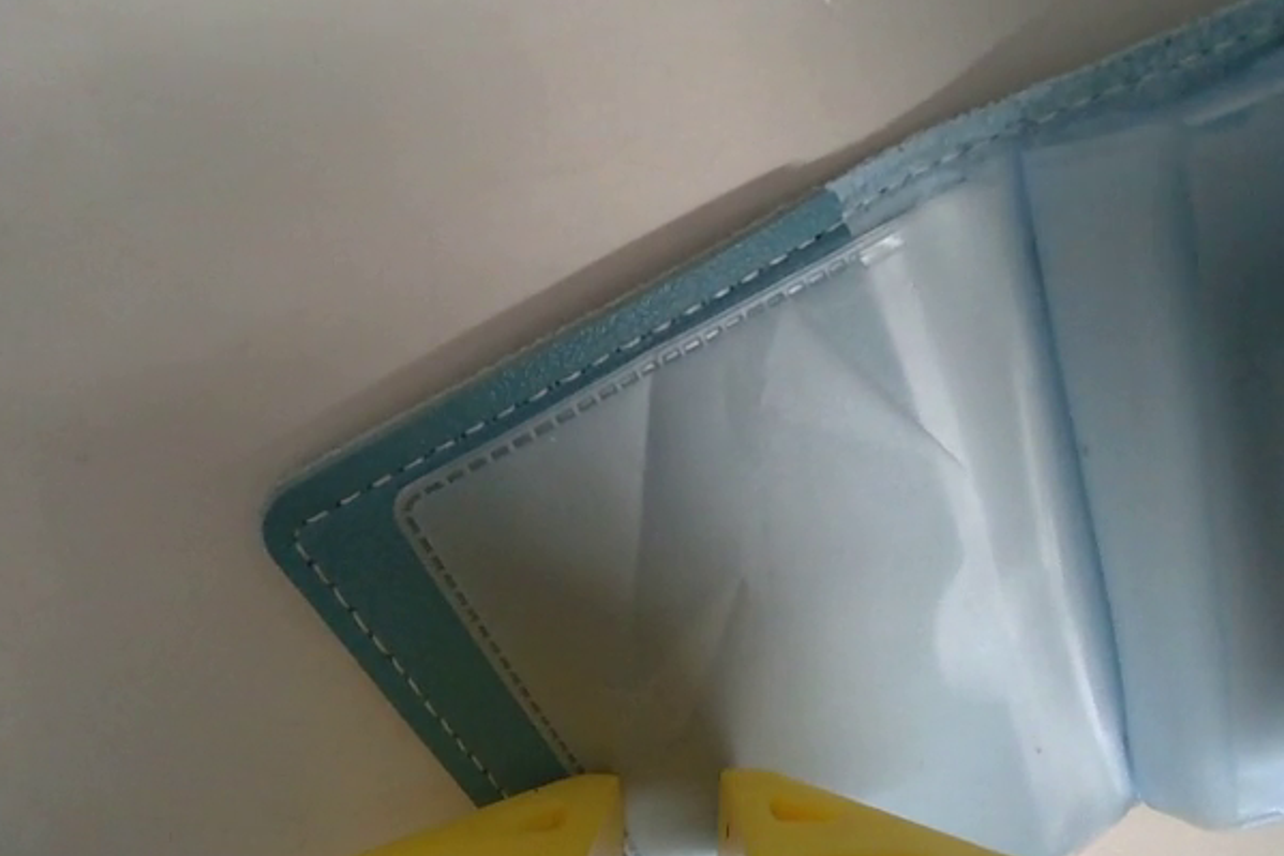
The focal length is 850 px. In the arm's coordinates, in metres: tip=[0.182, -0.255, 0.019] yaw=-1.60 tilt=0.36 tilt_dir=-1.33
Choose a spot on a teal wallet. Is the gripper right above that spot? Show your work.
Teal wallet: at (922, 507)
Spot straight below the gripper: (655, 794)
Offset right in the image ≈ 0.031 m
Offset up in the image ≈ 0.031 m
Image right, in the arm's axes = (cos(yaw), sin(yaw)) = (cos(-1.60), sin(-1.60)) = (-0.029, -1.000)
Image up, in the arm's axes = (-sin(yaw), cos(yaw)) = (1.000, -0.029)
Move = offset right × image right + offset up × image up = 0.031 × (-0.029, -1.000) + 0.031 × (1.000, -0.029) = (0.030, -0.032) m
New position = tip + move = (0.182, -0.255) + (0.030, -0.032) = (0.212, -0.287) m
Distance to move = √(0.030² + (-0.032)²) = 0.044 m
Lined up (within 0.02 m)? 0.044 ≥ 0.02, so no
